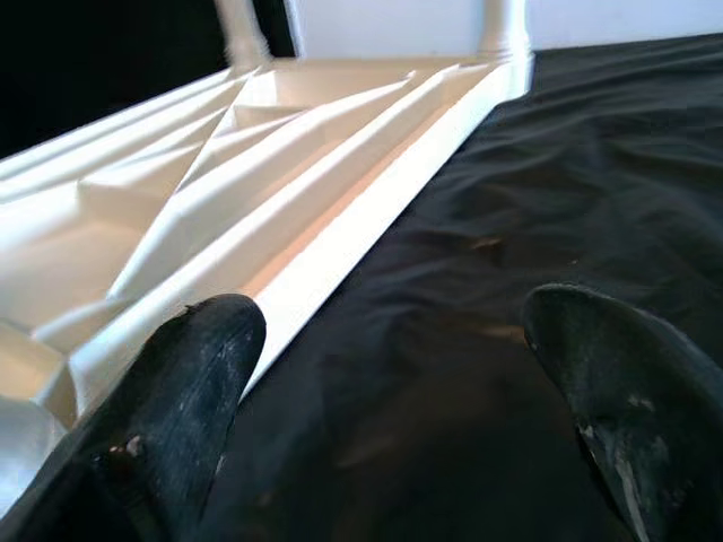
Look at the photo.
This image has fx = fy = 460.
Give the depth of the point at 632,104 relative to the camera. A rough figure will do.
That's 0.38 m.
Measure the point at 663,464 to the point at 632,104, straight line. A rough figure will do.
They're about 0.40 m apart.
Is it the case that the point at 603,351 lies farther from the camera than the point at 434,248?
no
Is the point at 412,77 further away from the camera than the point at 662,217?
yes
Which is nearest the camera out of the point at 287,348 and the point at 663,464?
The point at 663,464, I think.
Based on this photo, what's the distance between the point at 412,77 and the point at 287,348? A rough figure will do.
The distance is about 0.30 m.
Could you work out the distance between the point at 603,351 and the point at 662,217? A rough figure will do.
Close to 0.20 m.
